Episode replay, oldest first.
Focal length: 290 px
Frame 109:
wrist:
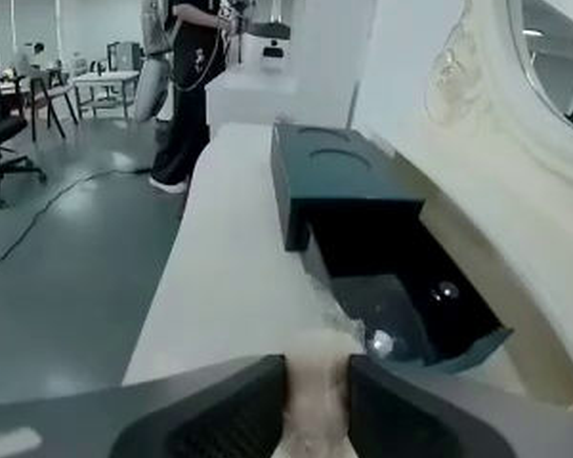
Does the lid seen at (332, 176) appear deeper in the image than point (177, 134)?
no
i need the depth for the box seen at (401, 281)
318 mm, roughly.
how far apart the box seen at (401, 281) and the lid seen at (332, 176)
I get 150 mm.
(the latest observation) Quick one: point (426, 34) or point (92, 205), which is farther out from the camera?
Point (92, 205) is farther.
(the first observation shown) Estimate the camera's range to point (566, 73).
247 mm.
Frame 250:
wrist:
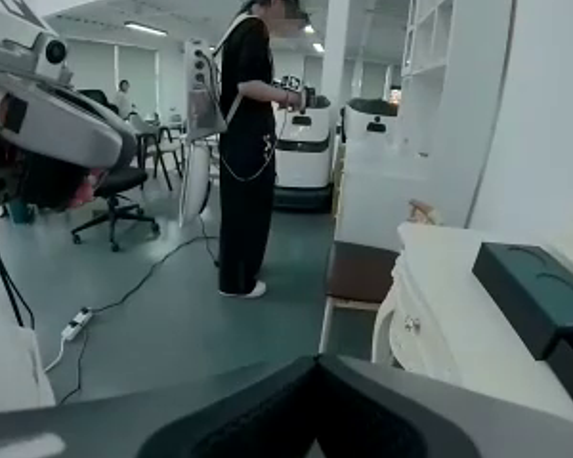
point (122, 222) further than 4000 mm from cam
no
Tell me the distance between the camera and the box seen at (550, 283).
About 389 mm from the camera.
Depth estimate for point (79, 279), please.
Maybe 1809 mm.
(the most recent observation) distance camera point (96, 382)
Depth: 1153 mm.
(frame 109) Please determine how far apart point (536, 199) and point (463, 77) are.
260 mm or so.
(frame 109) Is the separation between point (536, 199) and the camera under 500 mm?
yes
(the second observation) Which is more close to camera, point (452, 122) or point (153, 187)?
I'd say point (452, 122).
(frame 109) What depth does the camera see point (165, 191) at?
2014 mm, roughly.
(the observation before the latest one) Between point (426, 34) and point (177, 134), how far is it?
I'd say 1620 mm.
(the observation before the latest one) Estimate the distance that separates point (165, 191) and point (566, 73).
2155 mm
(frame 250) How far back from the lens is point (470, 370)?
It's about 340 mm away.
